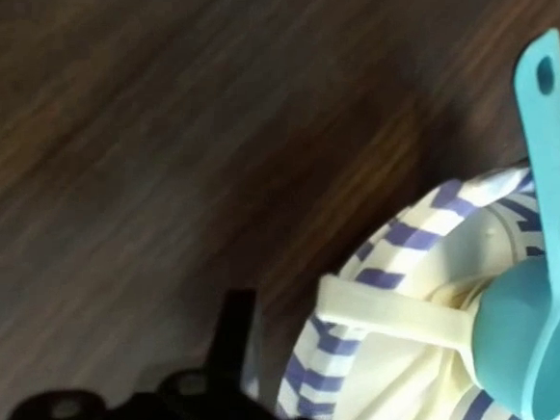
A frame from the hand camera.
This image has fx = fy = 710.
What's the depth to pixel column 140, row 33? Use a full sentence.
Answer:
Pixel column 140, row 33 has a depth from the camera of 16.4 cm.
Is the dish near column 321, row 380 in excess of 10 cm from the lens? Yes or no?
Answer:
Yes
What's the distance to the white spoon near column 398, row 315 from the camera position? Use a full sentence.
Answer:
The z-distance from the camera to the white spoon near column 398, row 315 is 17.9 cm.
